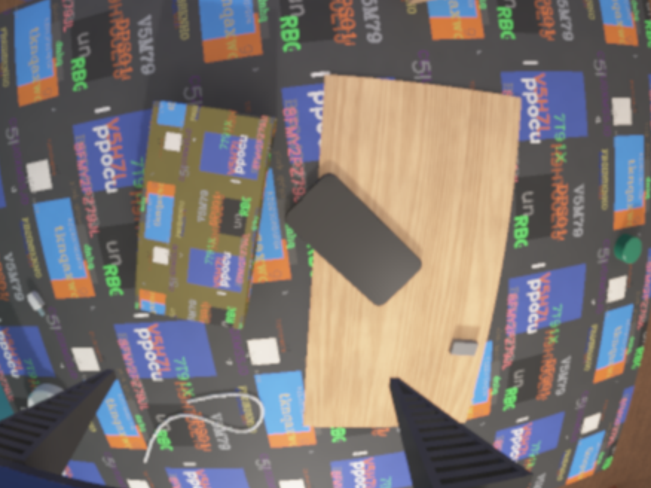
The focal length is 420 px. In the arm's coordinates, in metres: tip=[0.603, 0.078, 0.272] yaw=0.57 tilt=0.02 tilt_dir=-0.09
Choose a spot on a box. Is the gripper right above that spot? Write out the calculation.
Box: pixel (201, 212)
Spot straight below the gripper: (284, 209)
Gap right in the picture: about -0.081 m
Gap up in the picture: about 0.008 m
Picture right, in the arm's axes = (cos(yaw), sin(yaw)) = (cos(0.57), sin(0.57)) = (0.842, 0.540)
Picture up, in the arm's axes = (-sin(yaw), cos(yaw)) = (-0.540, 0.842)
Move = gap right * picture right + gap up * picture up = -0.081 * (0.842, 0.540) + 0.008 * (-0.540, 0.842) = (-0.073, -0.037) m
Target = tip + move = (0.603, 0.078) + (-0.073, -0.037) = (0.530, 0.041) m
Length of the move = sqrt((-0.073)^2 + (-0.037)^2) = 0.082 m
Lined up (within 0.02 m)? 0.082 >= 0.02, so no
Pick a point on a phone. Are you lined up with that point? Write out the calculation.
Phone: pixel (352, 240)
Spot straight below the gripper: (284, 209)
Gap right in the picture: about 0.076 m
Gap up in the picture: about -0.035 m
Picture right, in the arm's axes = (cos(yaw), sin(yaw)) = (cos(0.57), sin(0.57)) = (0.842, 0.540)
Picture up, in the arm's axes = (-sin(yaw), cos(yaw)) = (-0.540, 0.842)
Move = gap right * picture right + gap up * picture up = 0.076 * (0.842, 0.540) + (-0.035) * (-0.540, 0.842) = (0.083, 0.012) m
Target = tip + move = (0.603, 0.078) + (0.083, 0.012) = (0.686, 0.090) m
Length of the move = sqrt(0.083^2 + 0.012^2) = 0.084 m
Lined up (within 0.02 m)? 0.084 >= 0.02, so no
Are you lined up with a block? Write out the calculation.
Block: pixel (462, 347)
Spot straight below the gripper: (284, 209)
Gap right in the picture: about 0.222 m
Gap up in the picture: about -0.180 m
Picture right, in the arm's axes = (cos(yaw), sin(yaw)) = (cos(0.57), sin(0.57)) = (0.842, 0.540)
Picture up, in the arm's axes = (-sin(yaw), cos(yaw)) = (-0.540, 0.842)
Move = gap right * picture right + gap up * picture up = 0.222 * (0.842, 0.540) + (-0.180) * (-0.540, 0.842) = (0.284, -0.032) m
Target = tip + move = (0.603, 0.078) + (0.284, -0.032) = (0.887, 0.046) m
Length of the move = sqrt(0.284^2 + (-0.032)^2) = 0.286 m
Lined up (within 0.02 m)? 0.286 >= 0.02, so no
